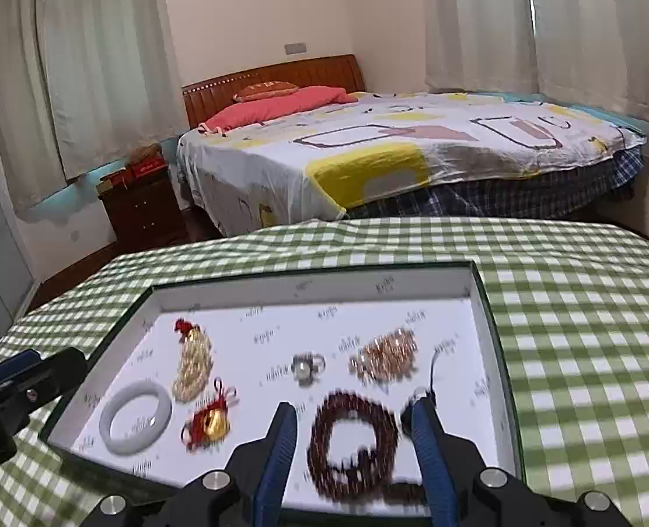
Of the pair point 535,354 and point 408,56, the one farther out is point 408,56.
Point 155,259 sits 59.3 centimeters from the camera.
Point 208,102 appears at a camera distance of 219.0 centimeters.
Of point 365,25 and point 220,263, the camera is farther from point 365,25.
